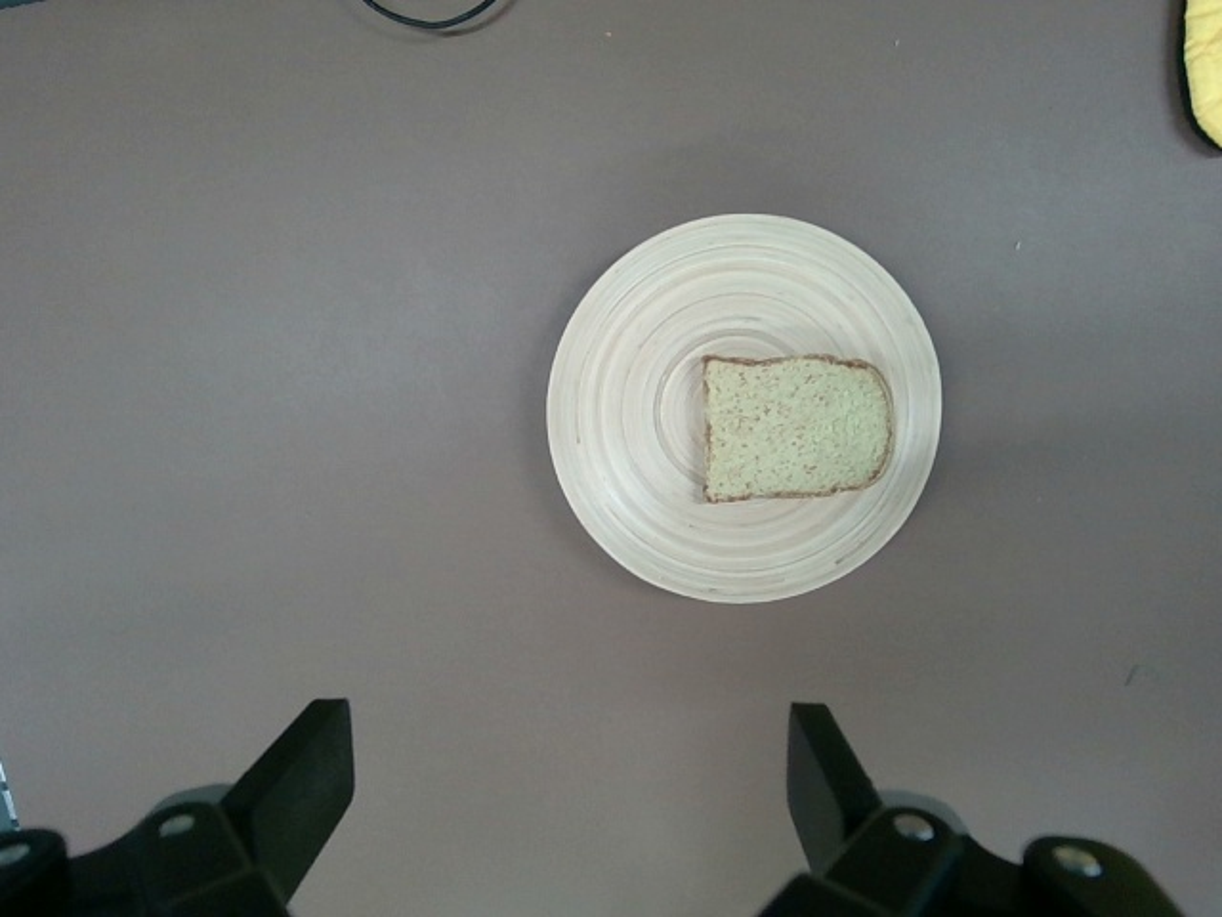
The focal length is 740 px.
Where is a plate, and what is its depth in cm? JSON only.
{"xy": [739, 285], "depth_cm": 57.7}
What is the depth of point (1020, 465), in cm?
61.1
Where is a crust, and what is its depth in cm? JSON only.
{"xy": [711, 358], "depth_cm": 59.1}
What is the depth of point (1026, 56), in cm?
55.8
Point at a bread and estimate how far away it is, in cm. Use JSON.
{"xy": [795, 425], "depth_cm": 58.0}
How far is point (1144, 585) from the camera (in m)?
0.620
